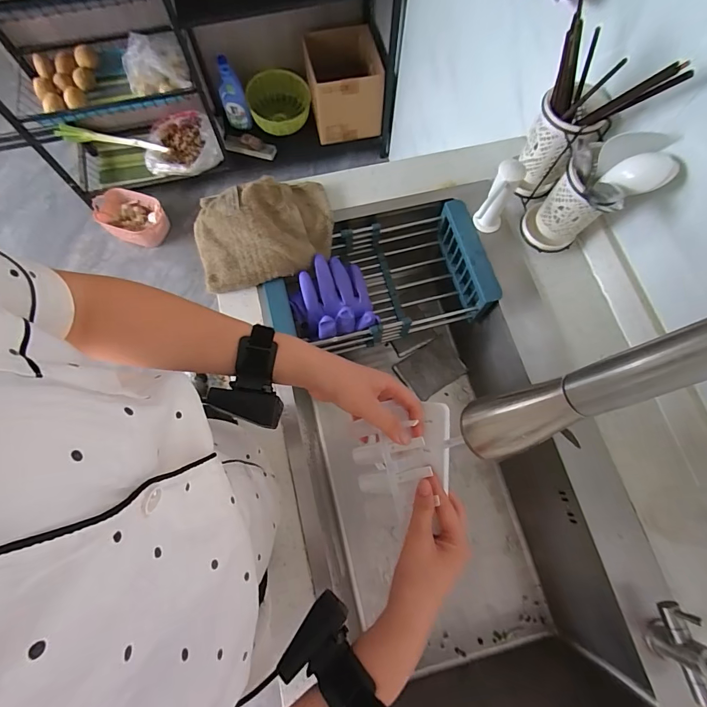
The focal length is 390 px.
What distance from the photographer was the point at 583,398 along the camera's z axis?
22.6 cm

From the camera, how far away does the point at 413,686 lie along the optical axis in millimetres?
614

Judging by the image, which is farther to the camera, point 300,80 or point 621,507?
point 300,80

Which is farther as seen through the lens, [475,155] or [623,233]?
[475,155]

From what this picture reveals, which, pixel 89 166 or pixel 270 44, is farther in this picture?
pixel 89 166

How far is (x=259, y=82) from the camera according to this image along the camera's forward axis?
5.014ft

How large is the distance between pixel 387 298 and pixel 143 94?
115.0cm

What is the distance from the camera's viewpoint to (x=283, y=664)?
332mm

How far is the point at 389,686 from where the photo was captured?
30.0 centimetres

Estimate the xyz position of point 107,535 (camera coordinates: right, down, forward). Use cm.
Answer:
(-11.1, 8.2, 17.6)

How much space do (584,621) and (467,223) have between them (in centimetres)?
64.8

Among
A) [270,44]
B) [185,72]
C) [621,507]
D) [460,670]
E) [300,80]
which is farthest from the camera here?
[300,80]

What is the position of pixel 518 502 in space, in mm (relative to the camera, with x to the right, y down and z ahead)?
(304, 275, 718)

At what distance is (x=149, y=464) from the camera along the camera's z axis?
0.725 ft

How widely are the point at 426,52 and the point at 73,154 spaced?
4.484 feet

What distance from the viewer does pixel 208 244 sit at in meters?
0.598

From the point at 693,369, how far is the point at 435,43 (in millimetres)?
1337

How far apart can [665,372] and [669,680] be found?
50.6 centimetres

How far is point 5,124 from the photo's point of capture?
60.69 inches

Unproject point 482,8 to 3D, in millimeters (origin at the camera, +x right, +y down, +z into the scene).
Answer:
(332, -889, 1002)

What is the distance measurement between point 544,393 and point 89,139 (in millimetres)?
1879

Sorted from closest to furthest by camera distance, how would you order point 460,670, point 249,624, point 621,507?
point 249,624 < point 621,507 < point 460,670

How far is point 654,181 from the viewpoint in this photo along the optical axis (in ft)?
1.514
